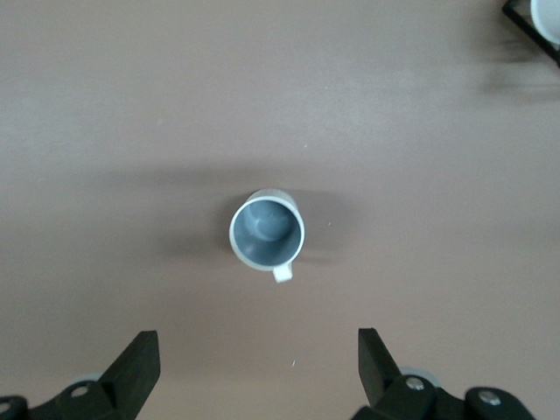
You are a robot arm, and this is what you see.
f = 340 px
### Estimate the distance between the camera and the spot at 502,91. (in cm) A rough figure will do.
43 centimeters

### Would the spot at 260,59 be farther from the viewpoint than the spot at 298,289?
nope

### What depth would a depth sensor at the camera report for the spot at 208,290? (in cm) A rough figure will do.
49 centimeters

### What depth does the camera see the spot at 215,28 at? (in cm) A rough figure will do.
42 centimeters

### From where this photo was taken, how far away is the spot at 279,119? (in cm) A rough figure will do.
44 centimeters

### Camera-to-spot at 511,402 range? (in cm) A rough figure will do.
9 centimeters

